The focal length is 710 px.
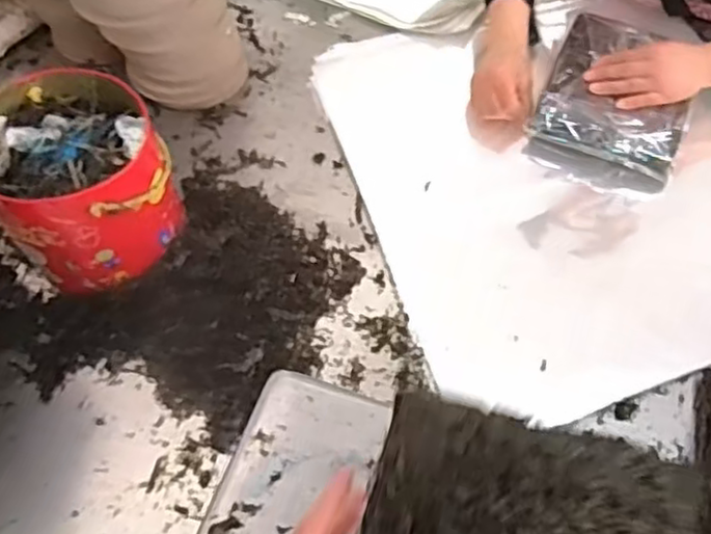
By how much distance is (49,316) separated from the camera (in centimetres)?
80.1

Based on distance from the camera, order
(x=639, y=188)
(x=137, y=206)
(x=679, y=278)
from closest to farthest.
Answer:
(x=137, y=206) < (x=679, y=278) < (x=639, y=188)

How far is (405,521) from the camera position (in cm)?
40.2

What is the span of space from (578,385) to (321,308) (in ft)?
0.954

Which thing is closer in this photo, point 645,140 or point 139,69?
point 645,140

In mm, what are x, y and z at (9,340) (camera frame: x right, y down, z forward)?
(-353, 72, 795)

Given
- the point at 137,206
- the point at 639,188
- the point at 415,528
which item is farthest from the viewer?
the point at 639,188

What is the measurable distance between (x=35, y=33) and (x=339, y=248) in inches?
21.66

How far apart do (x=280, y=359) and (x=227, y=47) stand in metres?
0.422

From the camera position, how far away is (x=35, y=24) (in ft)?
3.314

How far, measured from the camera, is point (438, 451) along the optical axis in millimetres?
406

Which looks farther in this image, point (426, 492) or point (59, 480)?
point (59, 480)

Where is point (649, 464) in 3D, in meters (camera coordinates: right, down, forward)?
(0.152, 0.101, 0.362)

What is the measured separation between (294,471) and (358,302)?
0.932 ft

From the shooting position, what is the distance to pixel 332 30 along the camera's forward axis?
1.025 m

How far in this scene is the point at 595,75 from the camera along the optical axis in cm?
87.8

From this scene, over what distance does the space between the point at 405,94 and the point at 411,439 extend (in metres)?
0.652

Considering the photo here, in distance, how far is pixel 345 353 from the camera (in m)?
0.780

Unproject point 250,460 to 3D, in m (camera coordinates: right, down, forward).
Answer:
(-0.075, 0.142, 0.557)

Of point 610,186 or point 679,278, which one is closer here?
point 679,278

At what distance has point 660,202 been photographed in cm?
87.2

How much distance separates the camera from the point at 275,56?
99.8 centimetres

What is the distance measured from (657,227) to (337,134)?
0.423 meters
